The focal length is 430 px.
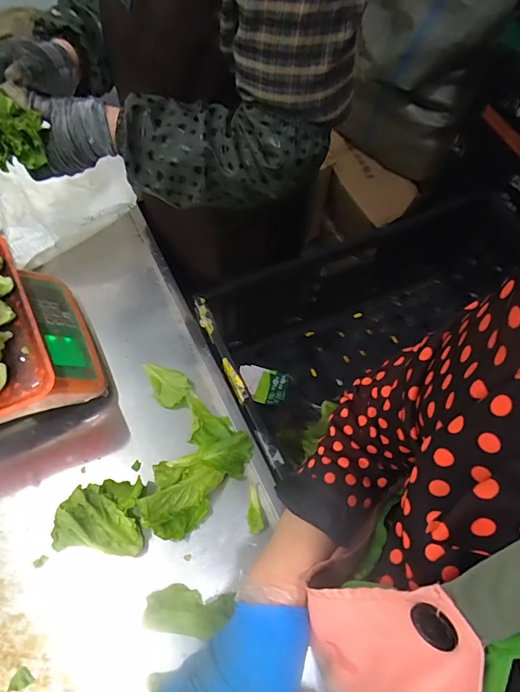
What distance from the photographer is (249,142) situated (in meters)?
0.515

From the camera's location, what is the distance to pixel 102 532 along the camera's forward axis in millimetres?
503

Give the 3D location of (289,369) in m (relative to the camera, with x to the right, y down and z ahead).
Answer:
(0.058, 0.055, 0.892)

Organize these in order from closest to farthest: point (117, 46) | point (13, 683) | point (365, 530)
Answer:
point (365, 530) → point (13, 683) → point (117, 46)

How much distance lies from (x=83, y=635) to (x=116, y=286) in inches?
20.89

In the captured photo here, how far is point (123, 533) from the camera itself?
0.513 metres

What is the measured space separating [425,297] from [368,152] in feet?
1.864

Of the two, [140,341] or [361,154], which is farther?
[361,154]

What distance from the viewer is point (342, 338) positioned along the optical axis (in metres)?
0.940

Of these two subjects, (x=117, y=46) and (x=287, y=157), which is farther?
(x=117, y=46)

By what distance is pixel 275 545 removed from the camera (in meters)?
0.355

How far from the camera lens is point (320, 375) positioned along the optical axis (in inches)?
35.23

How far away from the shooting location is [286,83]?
1.577 feet

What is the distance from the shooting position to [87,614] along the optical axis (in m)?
0.505

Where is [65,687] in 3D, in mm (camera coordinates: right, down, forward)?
(-237, 416, 456)

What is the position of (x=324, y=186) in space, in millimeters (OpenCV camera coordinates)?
(186, -452, 1372)

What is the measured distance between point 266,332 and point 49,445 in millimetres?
466

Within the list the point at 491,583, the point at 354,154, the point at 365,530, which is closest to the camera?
the point at 491,583

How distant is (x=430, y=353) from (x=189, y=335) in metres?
0.460

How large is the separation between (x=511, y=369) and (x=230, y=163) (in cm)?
41.3

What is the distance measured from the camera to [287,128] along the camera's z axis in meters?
0.503

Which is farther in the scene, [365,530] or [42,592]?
[42,592]

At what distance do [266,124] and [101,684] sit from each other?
0.681 m
